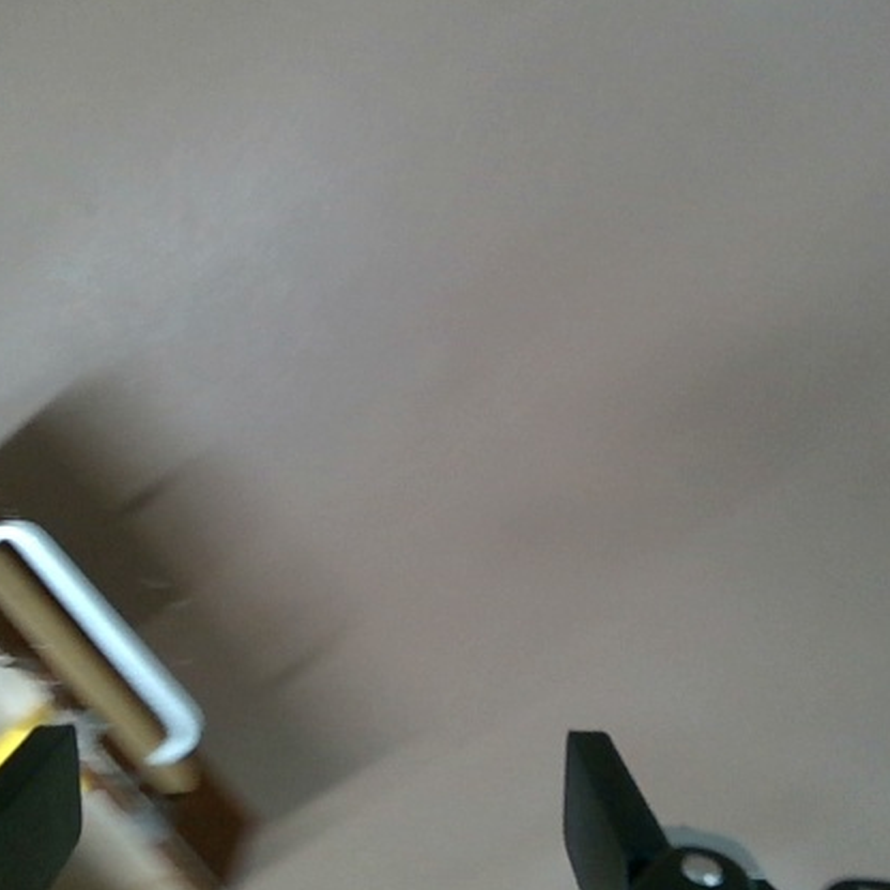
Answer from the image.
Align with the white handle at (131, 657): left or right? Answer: Left
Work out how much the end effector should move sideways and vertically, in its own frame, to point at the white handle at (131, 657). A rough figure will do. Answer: 0.13 meters to the left, then 0.09 meters down
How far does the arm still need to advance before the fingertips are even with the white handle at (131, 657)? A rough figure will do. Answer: 0.29 meters
